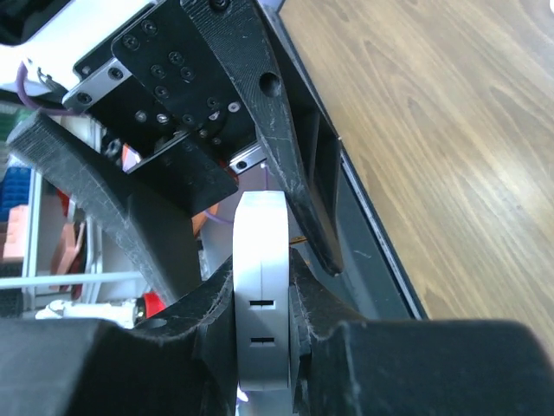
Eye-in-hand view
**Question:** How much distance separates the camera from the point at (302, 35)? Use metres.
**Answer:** 0.580

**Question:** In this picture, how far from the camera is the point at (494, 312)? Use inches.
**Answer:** 12.4

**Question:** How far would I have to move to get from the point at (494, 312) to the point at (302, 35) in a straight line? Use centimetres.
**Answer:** 50.0

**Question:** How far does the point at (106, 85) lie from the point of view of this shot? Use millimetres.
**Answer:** 152

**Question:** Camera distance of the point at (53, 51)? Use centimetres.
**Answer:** 14.5

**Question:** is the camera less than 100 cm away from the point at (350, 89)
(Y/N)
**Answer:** Y.

